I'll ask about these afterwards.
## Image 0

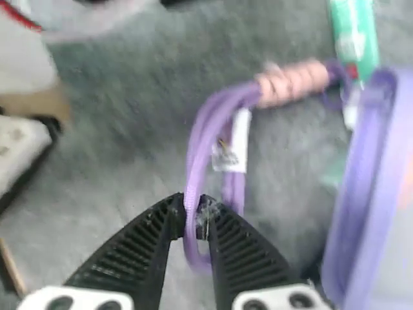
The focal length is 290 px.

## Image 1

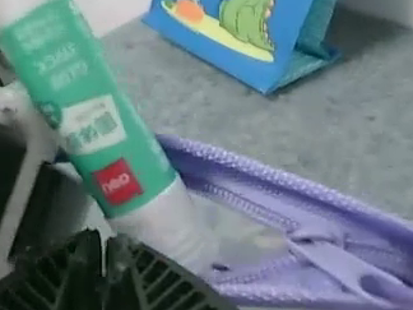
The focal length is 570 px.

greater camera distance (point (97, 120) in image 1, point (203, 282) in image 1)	Point (97, 120) in image 1.
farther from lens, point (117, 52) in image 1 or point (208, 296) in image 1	Point (117, 52) in image 1.
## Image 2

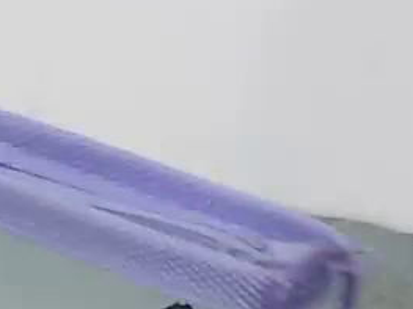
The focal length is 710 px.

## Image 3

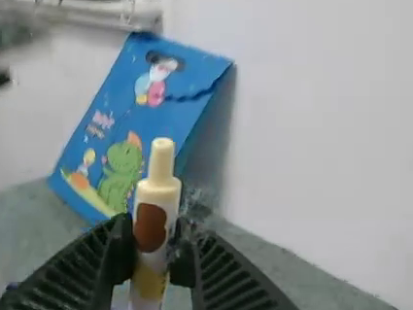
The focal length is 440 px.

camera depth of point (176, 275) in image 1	0.114m.
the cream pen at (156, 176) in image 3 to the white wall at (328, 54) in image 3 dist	0.390m.
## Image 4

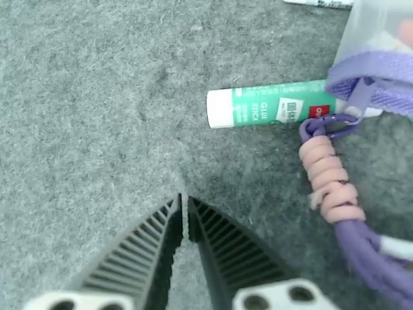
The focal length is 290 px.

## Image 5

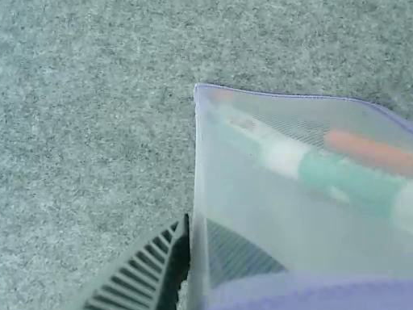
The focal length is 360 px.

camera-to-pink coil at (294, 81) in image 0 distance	0.138m.
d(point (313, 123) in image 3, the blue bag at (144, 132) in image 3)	0.199m.
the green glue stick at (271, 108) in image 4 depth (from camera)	0.137m.
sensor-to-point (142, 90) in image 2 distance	0.518m.
